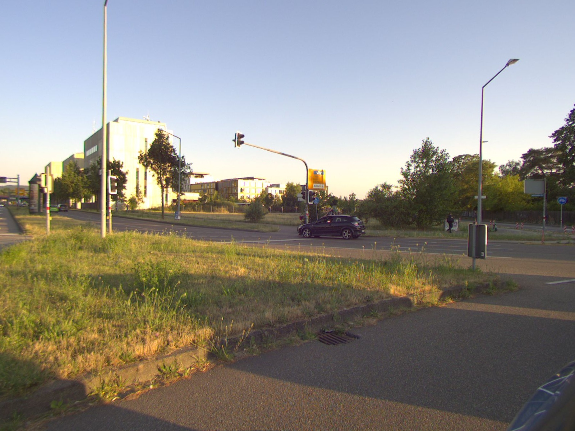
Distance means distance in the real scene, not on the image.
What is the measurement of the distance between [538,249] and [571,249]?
1866 mm

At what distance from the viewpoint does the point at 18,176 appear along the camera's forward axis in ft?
229

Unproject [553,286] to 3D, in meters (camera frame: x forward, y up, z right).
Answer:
(7.65, -1.39, 5.38)

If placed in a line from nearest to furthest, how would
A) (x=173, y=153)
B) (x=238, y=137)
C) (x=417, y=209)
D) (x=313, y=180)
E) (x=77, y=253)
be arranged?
(x=77, y=253) < (x=238, y=137) < (x=313, y=180) < (x=417, y=209) < (x=173, y=153)

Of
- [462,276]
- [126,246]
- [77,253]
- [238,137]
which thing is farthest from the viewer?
[238,137]

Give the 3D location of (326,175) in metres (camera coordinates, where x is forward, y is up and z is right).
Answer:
(27.26, 2.90, 2.90)

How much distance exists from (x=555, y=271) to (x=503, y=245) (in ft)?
30.2

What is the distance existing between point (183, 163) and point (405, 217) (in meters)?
27.6

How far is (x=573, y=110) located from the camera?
5663 cm

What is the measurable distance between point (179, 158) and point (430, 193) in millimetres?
29037

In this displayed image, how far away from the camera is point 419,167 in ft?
107

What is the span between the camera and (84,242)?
1202 centimetres

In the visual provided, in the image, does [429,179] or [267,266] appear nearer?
[267,266]

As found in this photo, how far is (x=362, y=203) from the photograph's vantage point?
3342cm

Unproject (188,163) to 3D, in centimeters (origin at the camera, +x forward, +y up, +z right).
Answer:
(4350, 625, -1226)

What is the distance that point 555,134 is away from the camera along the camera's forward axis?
59913 mm

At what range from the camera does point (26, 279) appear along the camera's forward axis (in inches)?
233

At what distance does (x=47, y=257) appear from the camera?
794 centimetres

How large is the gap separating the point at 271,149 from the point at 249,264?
16452mm

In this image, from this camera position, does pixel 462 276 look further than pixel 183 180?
No

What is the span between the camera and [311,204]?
33.9 meters

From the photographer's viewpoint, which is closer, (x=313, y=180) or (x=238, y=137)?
(x=238, y=137)

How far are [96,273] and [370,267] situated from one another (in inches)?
227
